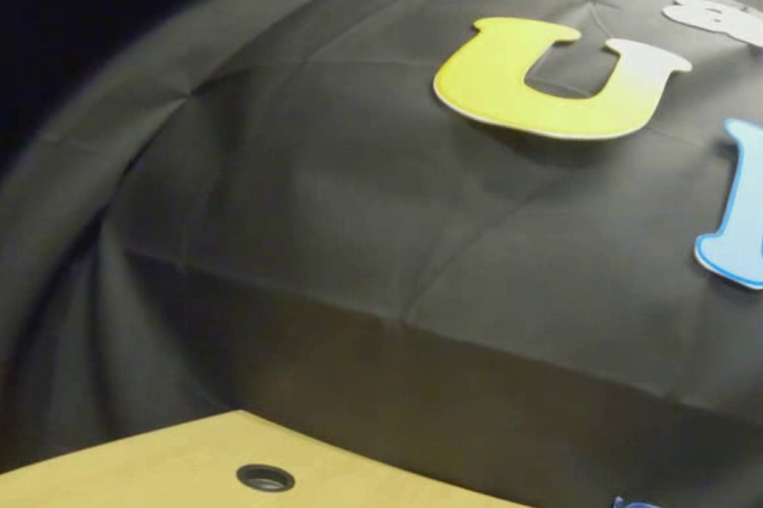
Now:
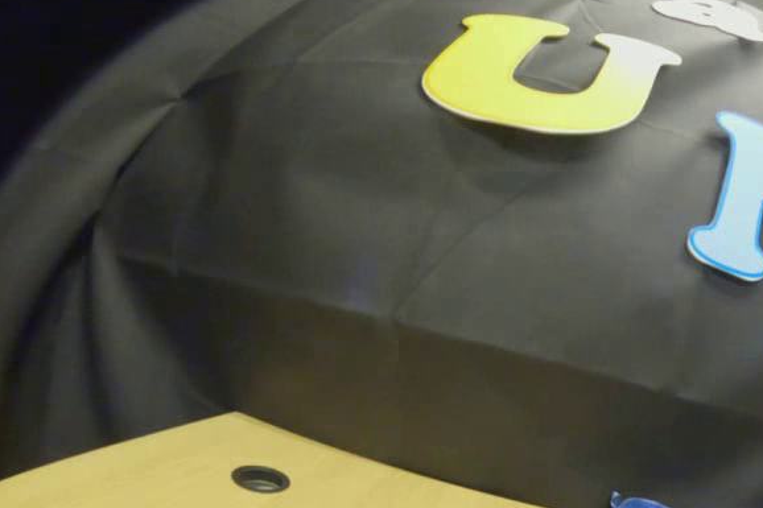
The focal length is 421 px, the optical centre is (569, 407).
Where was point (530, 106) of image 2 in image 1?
[540, 110]
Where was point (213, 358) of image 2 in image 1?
[219, 356]
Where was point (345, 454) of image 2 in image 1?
[349, 455]
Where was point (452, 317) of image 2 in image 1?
[459, 320]
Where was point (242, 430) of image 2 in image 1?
[247, 429]
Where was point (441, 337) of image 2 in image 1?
[448, 339]
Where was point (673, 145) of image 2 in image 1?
[682, 152]
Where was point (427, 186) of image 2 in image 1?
[437, 189]
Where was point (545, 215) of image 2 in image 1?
[554, 220]
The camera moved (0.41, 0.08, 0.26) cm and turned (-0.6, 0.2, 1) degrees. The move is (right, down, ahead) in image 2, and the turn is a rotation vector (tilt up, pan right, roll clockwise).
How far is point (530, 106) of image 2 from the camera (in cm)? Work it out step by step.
In image 1: (540, 110)
Lens distortion: too large to triangulate
Estimated depth ~ 40.8 cm
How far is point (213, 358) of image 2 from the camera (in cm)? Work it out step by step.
In image 1: (219, 356)
Lens distortion: too large to triangulate
Estimated depth ~ 39.3 cm
